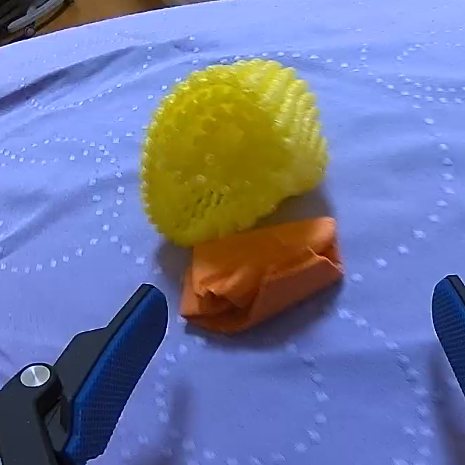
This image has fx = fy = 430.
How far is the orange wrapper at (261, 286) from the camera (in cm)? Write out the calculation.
Real size ≈ 3.0 cm
Edges: (248, 229), (270, 319)
Apparent size = √((270 − 248)² + (319 − 229)²) = 93 px
Distance = focal length × real size / apparent size = 430 × 3.0 / 93 = 13.9 cm
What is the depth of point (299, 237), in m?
0.139
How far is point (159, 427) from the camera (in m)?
0.113
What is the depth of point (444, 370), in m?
0.118
